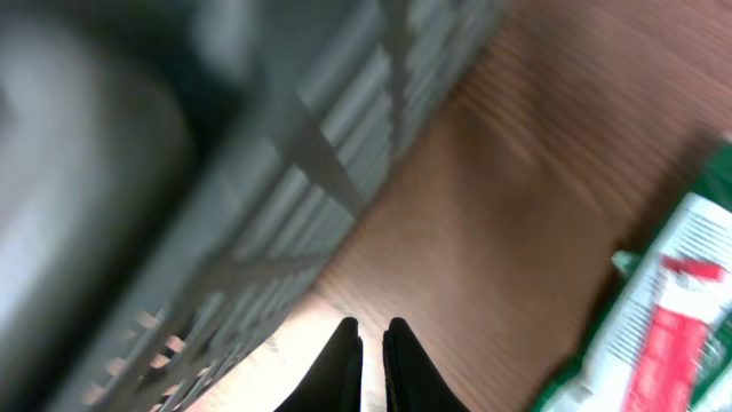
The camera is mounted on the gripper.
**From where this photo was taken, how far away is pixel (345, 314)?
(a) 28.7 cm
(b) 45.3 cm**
a

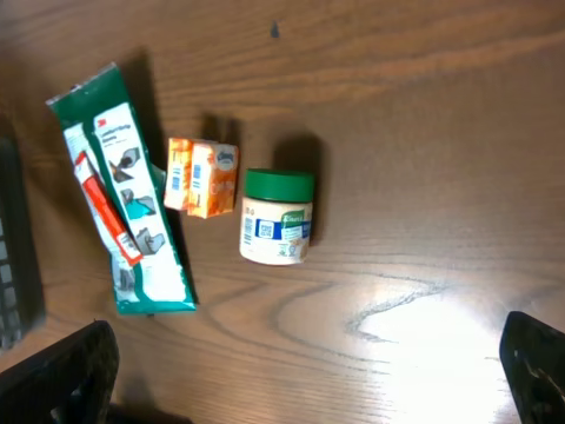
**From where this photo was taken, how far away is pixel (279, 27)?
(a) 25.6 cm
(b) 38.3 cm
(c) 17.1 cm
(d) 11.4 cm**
b

